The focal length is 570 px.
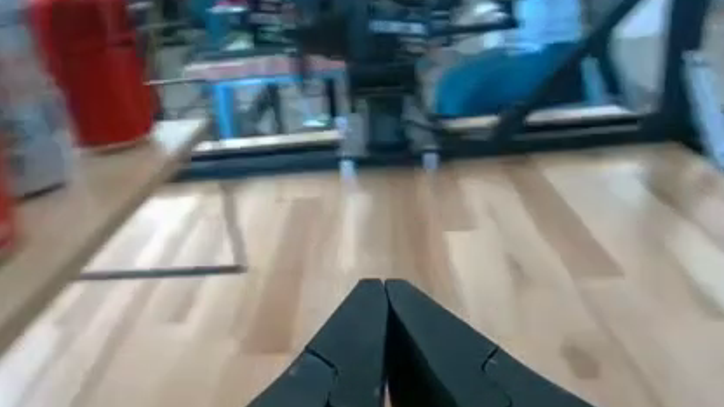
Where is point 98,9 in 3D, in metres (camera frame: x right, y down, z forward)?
(-0.172, -0.126, 0.358)

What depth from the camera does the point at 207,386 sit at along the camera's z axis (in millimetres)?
377

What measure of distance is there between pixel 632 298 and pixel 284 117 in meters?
2.563

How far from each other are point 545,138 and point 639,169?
0.123 m

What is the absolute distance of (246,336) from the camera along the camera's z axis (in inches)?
16.88

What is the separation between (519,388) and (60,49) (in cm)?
37.9

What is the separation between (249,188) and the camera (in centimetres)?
71.9

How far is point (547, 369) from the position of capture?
0.368m

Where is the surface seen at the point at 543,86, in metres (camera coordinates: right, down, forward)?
(0.224, -0.145, 0.710)

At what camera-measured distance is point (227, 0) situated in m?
1.971

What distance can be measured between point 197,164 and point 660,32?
0.615 m

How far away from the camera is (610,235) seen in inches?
20.57

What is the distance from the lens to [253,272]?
51.7 cm

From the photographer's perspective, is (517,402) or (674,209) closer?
(517,402)

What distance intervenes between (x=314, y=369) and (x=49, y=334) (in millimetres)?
465

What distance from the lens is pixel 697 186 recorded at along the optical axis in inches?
23.76

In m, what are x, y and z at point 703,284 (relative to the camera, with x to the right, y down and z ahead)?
(0.261, 0.062, 0.440)

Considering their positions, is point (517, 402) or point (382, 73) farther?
point (382, 73)

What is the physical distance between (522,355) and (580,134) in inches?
17.26

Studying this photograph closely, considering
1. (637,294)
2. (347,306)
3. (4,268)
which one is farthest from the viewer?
(637,294)

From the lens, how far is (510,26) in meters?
1.896

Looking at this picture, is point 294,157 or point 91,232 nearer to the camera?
point 91,232

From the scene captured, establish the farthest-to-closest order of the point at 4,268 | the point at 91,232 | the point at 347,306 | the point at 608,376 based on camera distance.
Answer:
1. the point at 608,376
2. the point at 91,232
3. the point at 4,268
4. the point at 347,306
